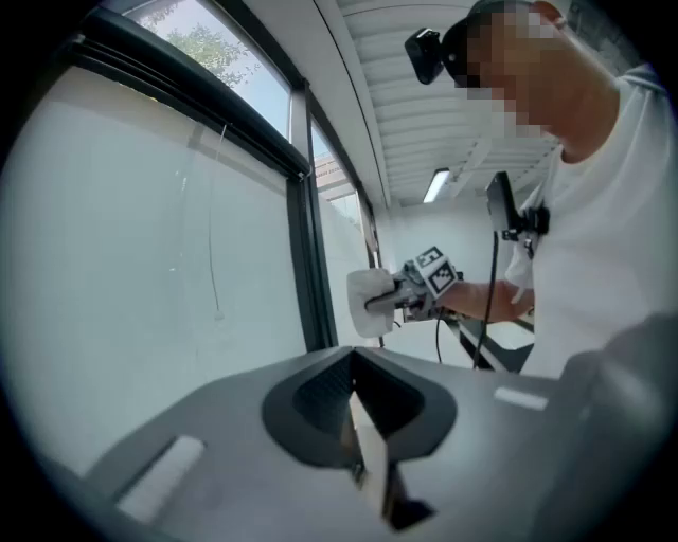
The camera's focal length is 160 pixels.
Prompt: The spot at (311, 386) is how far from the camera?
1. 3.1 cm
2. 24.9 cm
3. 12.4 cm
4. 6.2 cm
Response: 4

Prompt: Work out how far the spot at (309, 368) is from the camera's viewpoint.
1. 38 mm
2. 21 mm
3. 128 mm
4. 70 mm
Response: 4

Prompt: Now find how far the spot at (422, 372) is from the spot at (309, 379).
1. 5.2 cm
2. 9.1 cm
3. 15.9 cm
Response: 1

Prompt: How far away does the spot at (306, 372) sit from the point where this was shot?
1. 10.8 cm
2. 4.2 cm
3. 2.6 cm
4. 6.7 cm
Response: 4

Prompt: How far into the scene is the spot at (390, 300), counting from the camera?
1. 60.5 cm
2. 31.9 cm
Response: 2

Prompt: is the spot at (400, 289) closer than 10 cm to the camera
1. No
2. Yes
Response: 1

